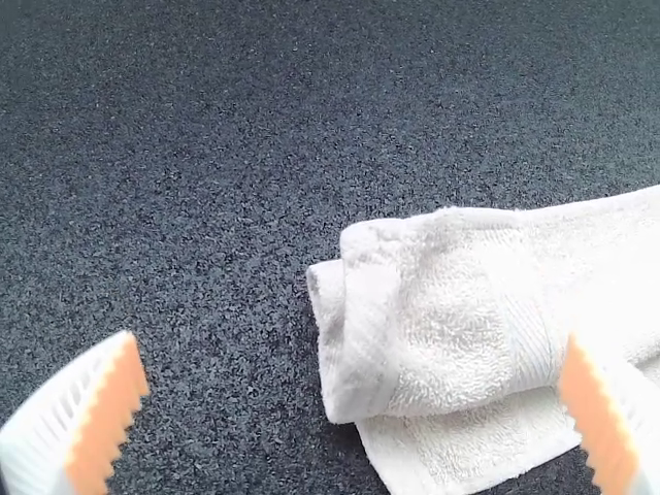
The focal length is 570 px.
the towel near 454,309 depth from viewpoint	19.1 cm
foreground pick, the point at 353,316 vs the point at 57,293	the point at 353,316
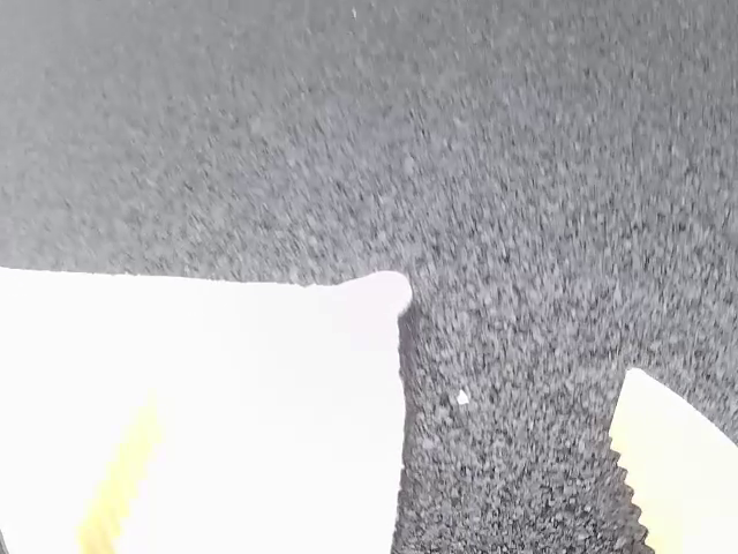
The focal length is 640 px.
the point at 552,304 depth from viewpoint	15.1 cm
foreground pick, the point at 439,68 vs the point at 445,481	the point at 445,481
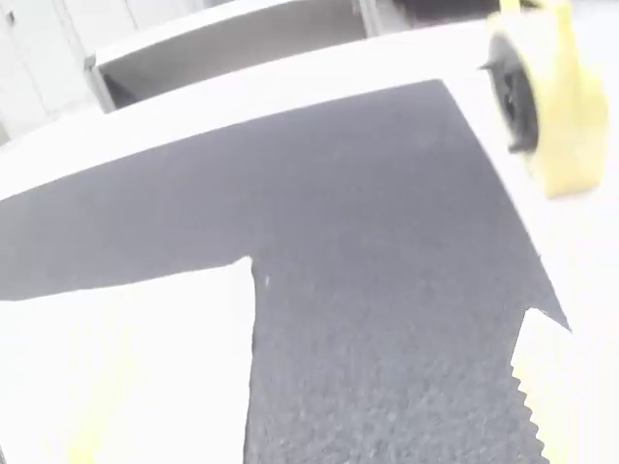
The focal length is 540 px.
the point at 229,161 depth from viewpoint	70.4 cm
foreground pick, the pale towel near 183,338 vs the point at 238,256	the pale towel near 183,338
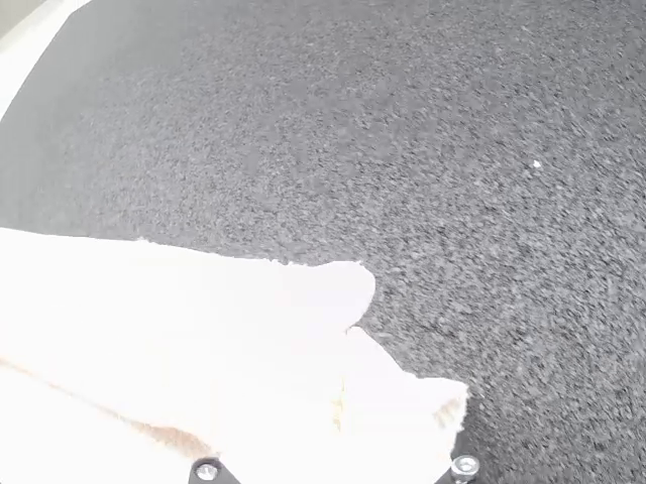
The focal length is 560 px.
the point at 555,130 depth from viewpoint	20.7 cm
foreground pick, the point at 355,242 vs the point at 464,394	the point at 464,394
